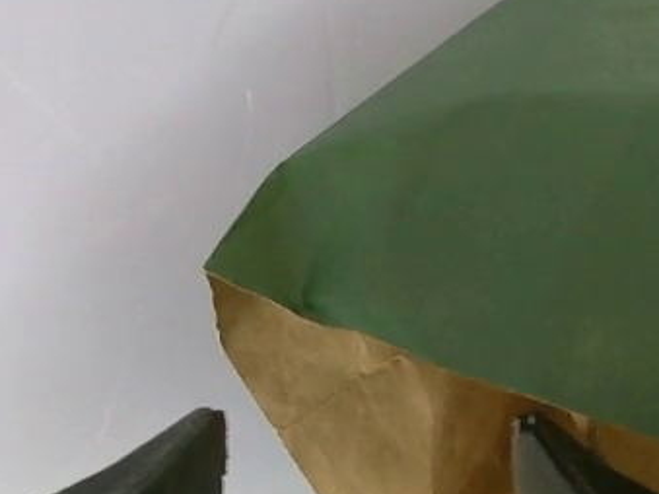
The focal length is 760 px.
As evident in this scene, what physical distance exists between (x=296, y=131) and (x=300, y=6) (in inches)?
1.63

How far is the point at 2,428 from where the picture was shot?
20.9cm

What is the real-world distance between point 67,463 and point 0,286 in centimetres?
5.2

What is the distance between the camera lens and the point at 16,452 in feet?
0.689

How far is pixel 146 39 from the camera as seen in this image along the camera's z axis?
237 millimetres

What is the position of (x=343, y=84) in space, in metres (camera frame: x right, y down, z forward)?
(0.005, -0.055, 0.267)

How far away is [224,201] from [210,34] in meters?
0.052

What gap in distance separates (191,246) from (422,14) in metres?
0.124

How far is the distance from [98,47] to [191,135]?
3.5 cm

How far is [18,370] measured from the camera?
21.2 centimetres

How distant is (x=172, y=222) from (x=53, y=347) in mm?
50

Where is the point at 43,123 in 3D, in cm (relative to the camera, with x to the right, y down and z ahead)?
(-7.8, -3.3, 22.2)

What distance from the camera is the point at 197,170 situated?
9.49 inches

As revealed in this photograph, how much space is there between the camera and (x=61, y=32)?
226mm

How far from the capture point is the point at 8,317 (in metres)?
0.213

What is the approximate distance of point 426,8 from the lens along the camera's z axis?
287mm

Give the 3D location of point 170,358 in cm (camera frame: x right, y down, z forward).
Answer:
(-4.8, 3.4, 23.2)

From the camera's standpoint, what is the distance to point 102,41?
23.1 cm
